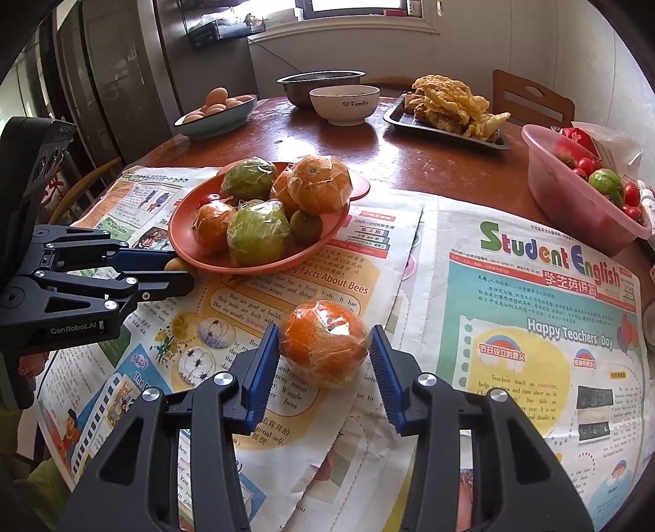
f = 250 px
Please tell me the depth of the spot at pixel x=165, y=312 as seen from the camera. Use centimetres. 15.8cm
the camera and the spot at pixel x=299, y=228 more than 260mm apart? no
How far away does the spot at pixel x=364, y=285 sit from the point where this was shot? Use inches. 6.3in
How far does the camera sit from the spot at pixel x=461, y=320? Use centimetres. 13.5cm
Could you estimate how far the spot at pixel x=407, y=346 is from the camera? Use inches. 5.1in
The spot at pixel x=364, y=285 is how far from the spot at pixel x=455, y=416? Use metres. 0.109m
